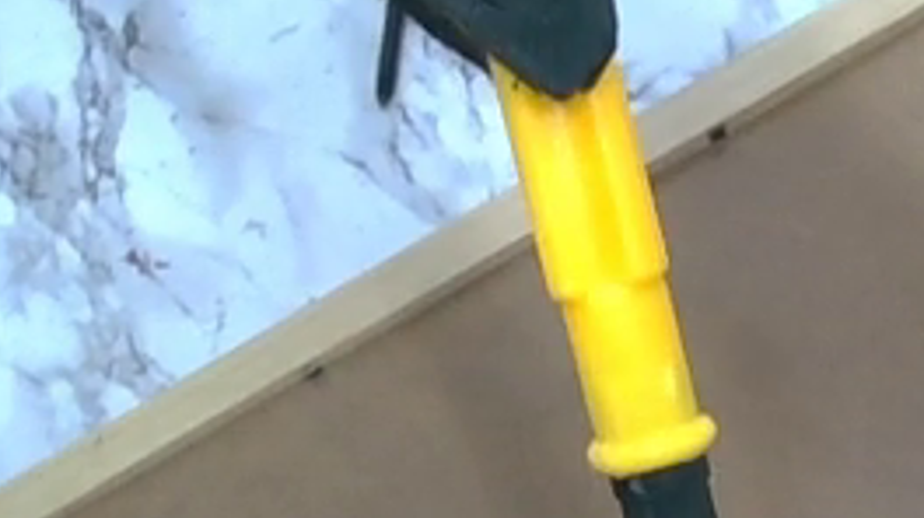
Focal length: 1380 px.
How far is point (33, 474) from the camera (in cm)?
35.4
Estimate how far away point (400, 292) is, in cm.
35.2
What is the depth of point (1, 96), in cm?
43.2
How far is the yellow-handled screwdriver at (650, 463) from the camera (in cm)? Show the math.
Actual size ≈ 1.5 cm
Edge pixels: (604, 475), (709, 449)
Apparent size = sqrt((709 - 604)^2 + (475 - 449)^2) = 108 px
Depth = focal length * actual size / apparent size = 1380 * 1.5 / 108 = 19.2 cm
